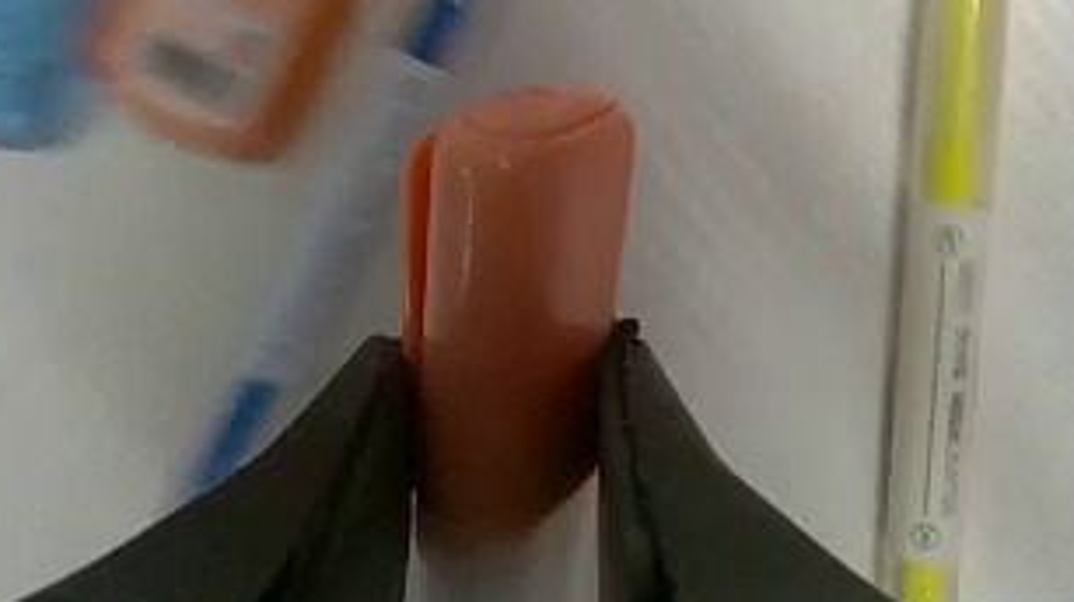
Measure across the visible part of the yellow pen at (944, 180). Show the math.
Real span ≈ 1.1 cm
Opposite edges: (904, 177), (991, 184)
Span in pixels = √((991 − 904)² + (184 − 177)²) = 87 px
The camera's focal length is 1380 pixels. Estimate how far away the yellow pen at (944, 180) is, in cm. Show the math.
Depth = focal length × real span ÷ span in pixels = 1380 × 1.1 ÷ 87 = 17.4 cm
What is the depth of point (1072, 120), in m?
0.169
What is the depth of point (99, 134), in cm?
18.2
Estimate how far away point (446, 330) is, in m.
0.136
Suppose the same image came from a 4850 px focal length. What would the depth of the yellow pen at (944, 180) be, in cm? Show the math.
Depth = focal length × real span ÷ span in pixels = 4850 × 1.1 ÷ 87 = 61.3 cm
